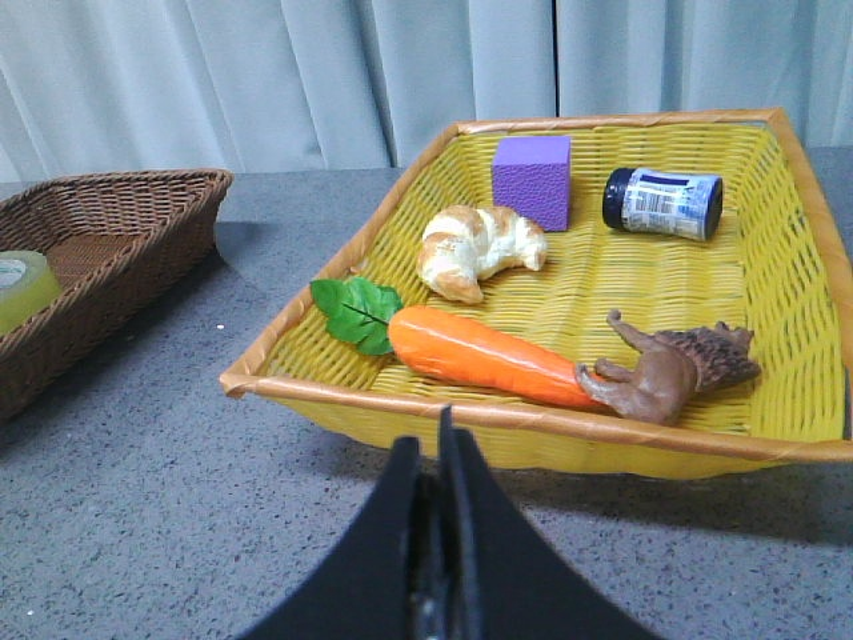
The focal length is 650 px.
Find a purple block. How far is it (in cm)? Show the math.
Location: (531, 166)
Edge pixels: (492, 183), (568, 183)
Size in pixels = 568 - 492 = 76 px
Real size ≈ 5.9 cm
Distance from the camera = focal length * real size / size in pixels = 650 * 5.9 / 76 = 50.5 cm
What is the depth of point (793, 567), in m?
0.277
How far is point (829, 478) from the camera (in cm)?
31.2
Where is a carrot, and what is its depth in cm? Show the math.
Location: (451, 347)
Edge pixels: (388, 329), (579, 384)
Size in pixels = sqrt((579 - 388)^2 + (384 - 329)^2) = 199 px
Real size ≈ 11.5 cm
Distance from the camera = focal length * real size / size in pixels = 650 * 11.5 / 199 = 37.6 cm
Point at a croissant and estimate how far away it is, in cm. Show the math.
Location: (472, 243)
Edge pixels: (420, 253), (545, 257)
Size in pixels = sqrt((545 - 420)^2 + (257 - 253)^2) = 125 px
Real size ≈ 9.2 cm
Distance from the camera = focal length * real size / size in pixels = 650 * 9.2 / 125 = 47.8 cm
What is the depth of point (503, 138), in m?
0.591
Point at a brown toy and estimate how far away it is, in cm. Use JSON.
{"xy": [697, 360], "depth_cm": 33.7}
